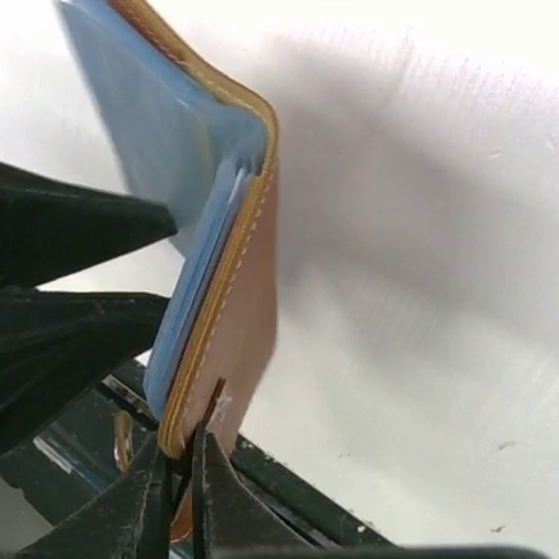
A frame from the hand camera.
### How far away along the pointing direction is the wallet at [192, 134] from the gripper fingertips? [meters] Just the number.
0.054

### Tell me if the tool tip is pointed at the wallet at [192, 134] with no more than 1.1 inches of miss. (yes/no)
no

